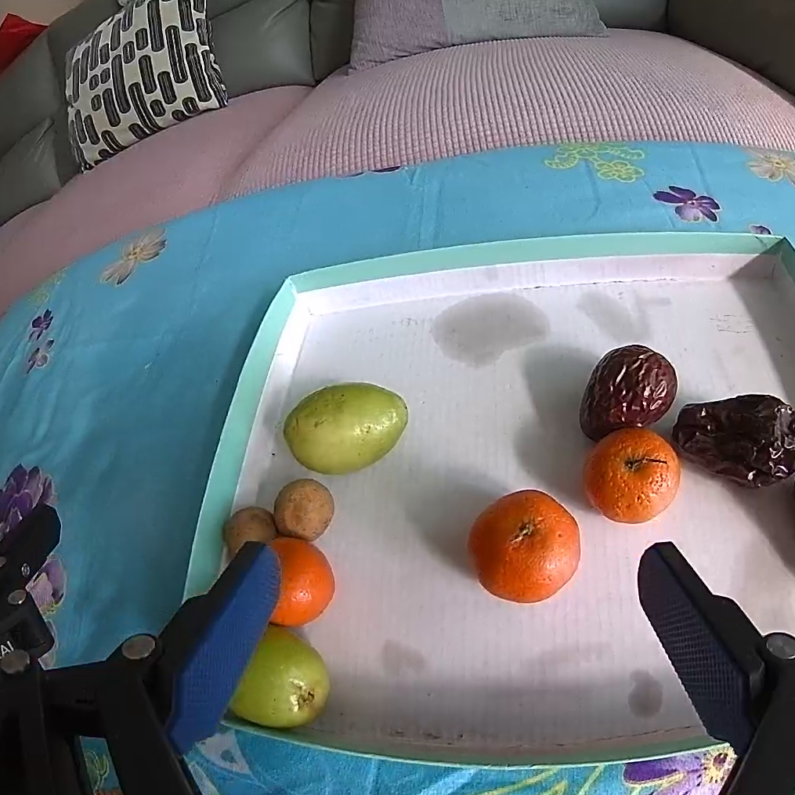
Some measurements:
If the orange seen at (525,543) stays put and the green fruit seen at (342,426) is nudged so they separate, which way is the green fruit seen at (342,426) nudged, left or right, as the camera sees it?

left

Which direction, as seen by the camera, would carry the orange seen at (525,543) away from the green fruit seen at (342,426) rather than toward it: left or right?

right

